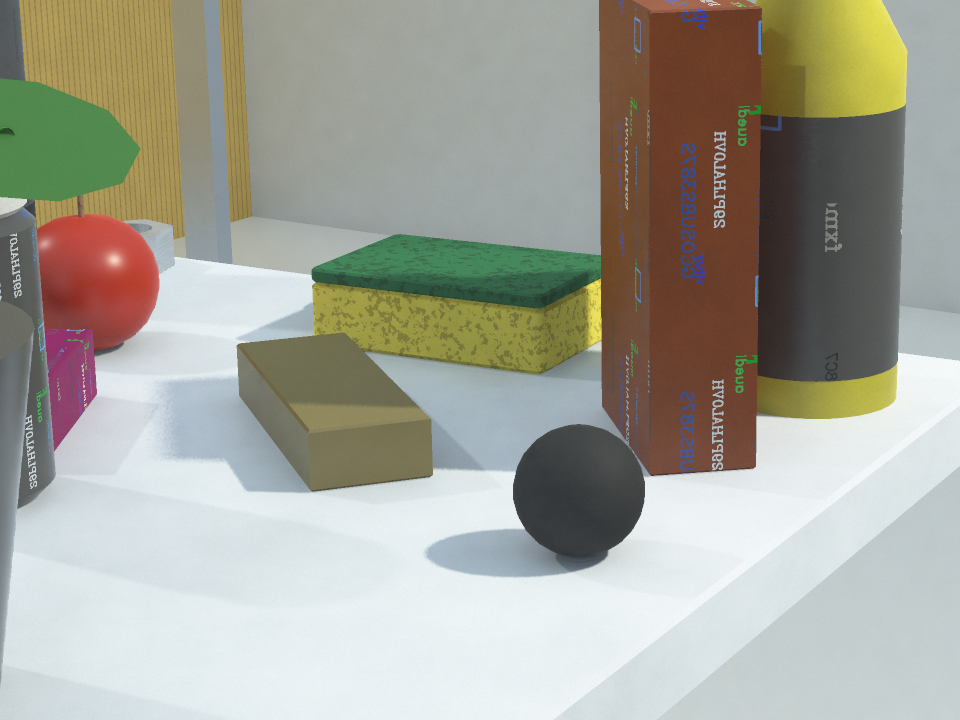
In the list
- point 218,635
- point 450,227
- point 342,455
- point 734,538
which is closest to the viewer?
point 218,635

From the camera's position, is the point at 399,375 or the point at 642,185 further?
the point at 399,375

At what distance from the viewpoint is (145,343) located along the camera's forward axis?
3.243 ft

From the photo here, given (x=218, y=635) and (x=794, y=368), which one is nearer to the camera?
(x=218, y=635)

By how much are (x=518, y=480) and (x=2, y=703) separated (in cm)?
18.1

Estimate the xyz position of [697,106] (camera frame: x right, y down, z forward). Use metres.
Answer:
(0.074, -0.087, 0.769)

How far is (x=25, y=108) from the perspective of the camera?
0.49 meters

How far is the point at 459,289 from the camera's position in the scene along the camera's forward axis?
93.5 cm

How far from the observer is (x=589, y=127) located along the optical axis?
4760 millimetres

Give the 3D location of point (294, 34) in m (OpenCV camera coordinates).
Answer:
(-0.425, -0.747, 5.154)

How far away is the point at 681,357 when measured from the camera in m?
0.79

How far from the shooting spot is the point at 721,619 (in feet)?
2.33

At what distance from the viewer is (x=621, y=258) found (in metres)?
0.83

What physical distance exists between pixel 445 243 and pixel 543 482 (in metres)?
0.32

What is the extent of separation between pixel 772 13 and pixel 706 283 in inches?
4.67

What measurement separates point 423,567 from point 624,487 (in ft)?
0.23

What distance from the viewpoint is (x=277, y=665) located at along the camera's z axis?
65.2cm
